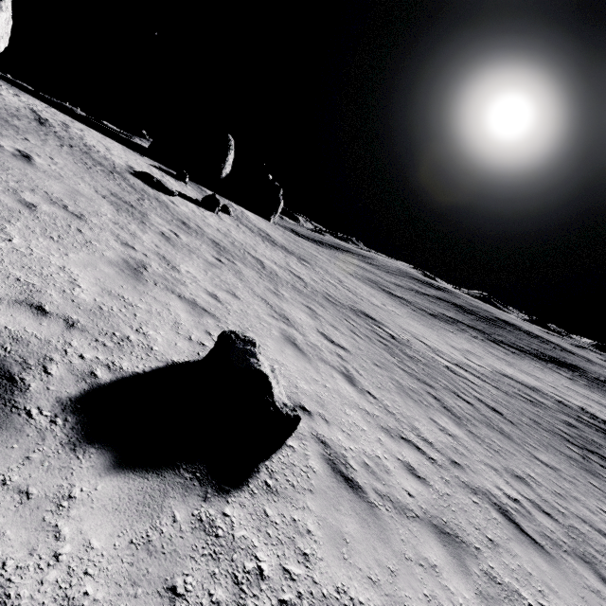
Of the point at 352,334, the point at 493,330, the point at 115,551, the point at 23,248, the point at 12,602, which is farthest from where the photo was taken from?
the point at 493,330

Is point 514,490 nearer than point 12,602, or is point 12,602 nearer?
point 12,602

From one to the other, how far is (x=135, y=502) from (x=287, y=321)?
7120 mm

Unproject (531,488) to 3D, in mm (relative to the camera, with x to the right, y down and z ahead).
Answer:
(5896, 4773, 7812)

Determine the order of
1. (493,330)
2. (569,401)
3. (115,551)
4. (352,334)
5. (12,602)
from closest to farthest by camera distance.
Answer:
(12,602), (115,551), (352,334), (569,401), (493,330)

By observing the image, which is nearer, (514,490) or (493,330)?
(514,490)

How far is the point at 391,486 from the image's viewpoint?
4.80 m

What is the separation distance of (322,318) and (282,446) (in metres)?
8.55

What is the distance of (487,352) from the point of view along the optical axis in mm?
28781

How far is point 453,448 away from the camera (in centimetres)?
753

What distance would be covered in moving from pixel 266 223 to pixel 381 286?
17859 millimetres

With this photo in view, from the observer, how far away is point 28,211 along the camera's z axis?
6.08 meters

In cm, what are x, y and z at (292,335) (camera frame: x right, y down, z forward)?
(-31, 92, 856)

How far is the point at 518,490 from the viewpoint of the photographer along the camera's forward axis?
287 inches

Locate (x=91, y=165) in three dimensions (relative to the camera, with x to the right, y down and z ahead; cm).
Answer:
(-905, -589, 1296)

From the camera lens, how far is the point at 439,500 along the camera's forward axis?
520 cm

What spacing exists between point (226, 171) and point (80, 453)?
3907 cm

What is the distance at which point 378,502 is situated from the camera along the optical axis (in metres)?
4.28

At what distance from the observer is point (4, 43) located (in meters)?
7.05

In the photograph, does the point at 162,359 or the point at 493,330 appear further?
the point at 493,330

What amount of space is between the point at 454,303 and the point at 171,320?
189 feet

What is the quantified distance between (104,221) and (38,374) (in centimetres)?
640

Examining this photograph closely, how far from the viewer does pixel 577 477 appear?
1039 cm
